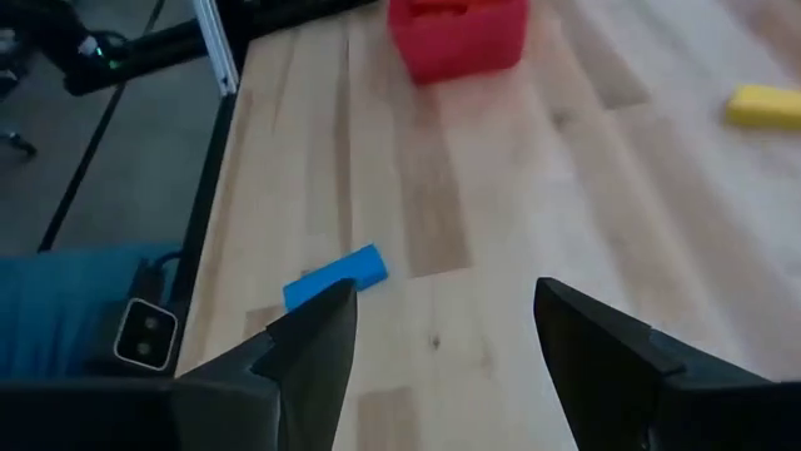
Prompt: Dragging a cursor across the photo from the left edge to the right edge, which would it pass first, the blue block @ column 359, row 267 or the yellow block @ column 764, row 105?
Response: the blue block

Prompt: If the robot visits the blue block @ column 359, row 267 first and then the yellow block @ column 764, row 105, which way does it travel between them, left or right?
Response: right

